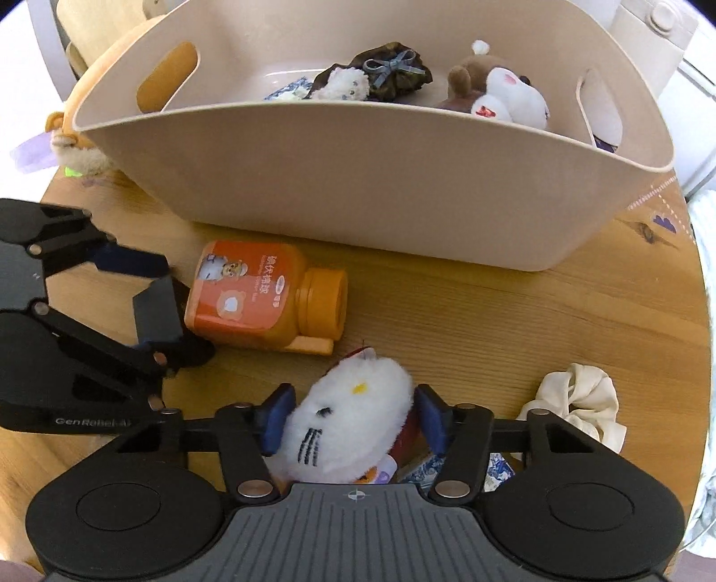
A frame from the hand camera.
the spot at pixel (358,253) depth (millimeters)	196
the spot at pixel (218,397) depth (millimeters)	176
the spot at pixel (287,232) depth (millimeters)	192
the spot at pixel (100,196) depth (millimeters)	239
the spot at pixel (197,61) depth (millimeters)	190
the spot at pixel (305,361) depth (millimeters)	179
